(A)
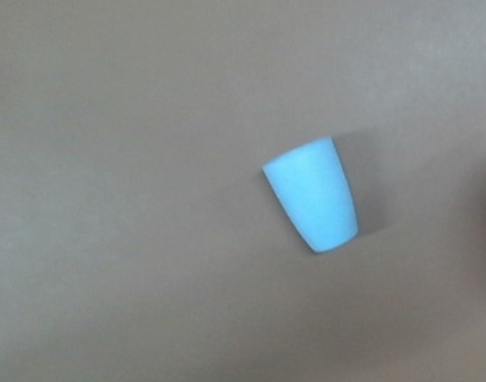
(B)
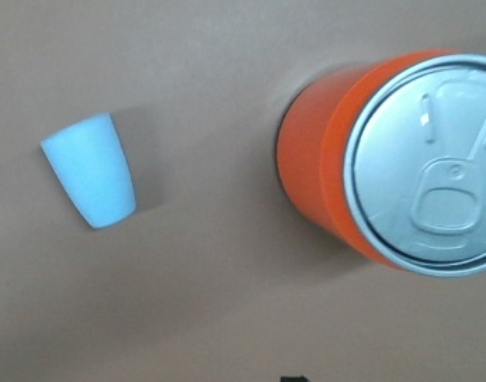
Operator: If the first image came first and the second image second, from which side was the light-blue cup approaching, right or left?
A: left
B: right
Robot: B
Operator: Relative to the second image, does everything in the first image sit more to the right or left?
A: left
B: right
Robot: B
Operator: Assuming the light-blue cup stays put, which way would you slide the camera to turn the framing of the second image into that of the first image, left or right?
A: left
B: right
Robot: A
